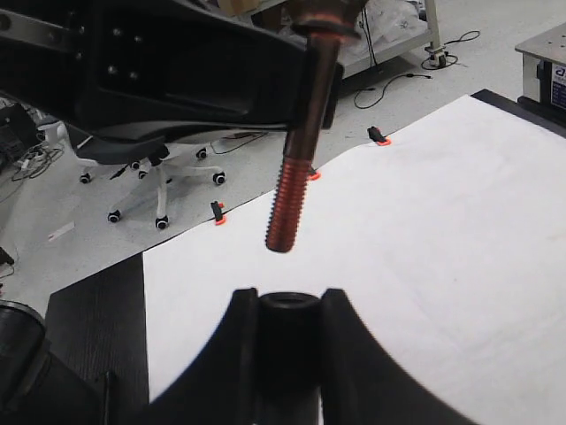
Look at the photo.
the camera and the black sleeve located at 290,353 more than 20 cm apart? Write 1 for yes and 0 for no.
0

Would you say the spot at pixel 233,41 is behind the spot at pixel 423,174, depth-wise, from the camera's view? Write 1 for yes and 0 for no.
0

Camera-wise, the spot at pixel 508,371 or the spot at pixel 39,242, which is closer?
the spot at pixel 508,371

Work out how far the spot at pixel 191,323 is from the camera's viewpoint. In centimetres, please.
55.2 cm

distance camera the spot at pixel 215,52
In centimetres, please.
11.1 cm

